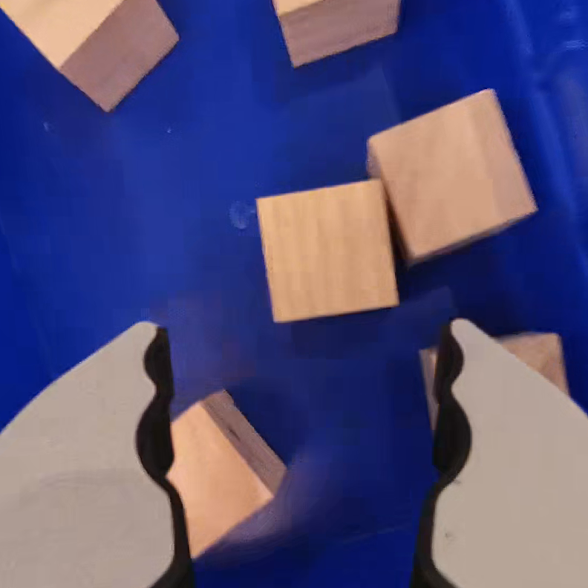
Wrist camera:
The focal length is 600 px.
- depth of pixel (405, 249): 19 centimeters.
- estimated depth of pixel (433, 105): 23 centimeters.
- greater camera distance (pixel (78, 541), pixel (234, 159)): Pixel (234, 159).
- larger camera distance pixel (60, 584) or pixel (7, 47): Pixel (7, 47).
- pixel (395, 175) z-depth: 19 centimeters.
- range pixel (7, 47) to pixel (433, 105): 16 centimeters.
